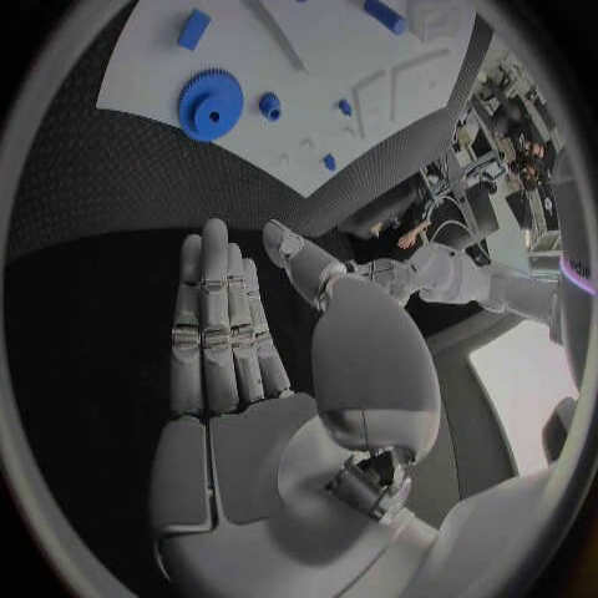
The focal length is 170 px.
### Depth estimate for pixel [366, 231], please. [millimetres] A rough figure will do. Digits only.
1570

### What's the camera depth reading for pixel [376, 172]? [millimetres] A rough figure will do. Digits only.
408

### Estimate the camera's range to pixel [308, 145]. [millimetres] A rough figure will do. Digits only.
220

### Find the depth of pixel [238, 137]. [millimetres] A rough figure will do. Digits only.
156

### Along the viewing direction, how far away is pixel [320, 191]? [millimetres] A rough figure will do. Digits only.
389

